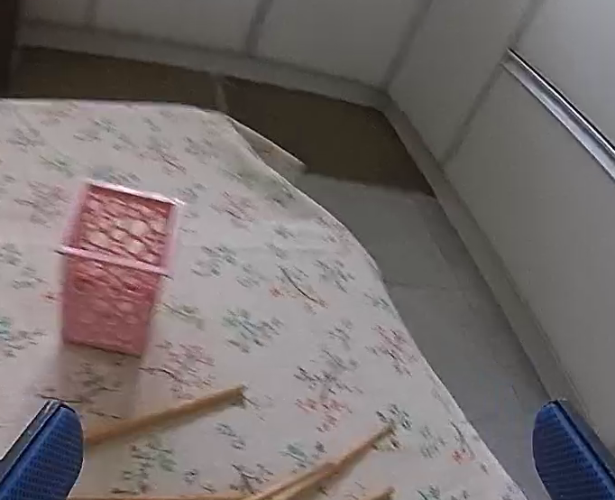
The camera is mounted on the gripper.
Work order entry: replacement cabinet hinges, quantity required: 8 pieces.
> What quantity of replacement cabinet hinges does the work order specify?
8 pieces.
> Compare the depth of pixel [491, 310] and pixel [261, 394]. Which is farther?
Pixel [491, 310] is the farther one.
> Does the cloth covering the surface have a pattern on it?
Yes, the cloth has a floral pattern.
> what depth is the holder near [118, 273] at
The camera is 0.348 m from the holder near [118, 273].
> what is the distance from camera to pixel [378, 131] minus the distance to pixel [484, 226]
The gap is 0.480 m.
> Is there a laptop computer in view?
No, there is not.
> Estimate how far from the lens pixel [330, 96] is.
About 1.485 m.
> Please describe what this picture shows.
The picture shows a pink openwork container and several thin wooden sticks on a surface covered with a floral cloth, with the blue tips of a gripper at the lower corners and pale panels in the background.
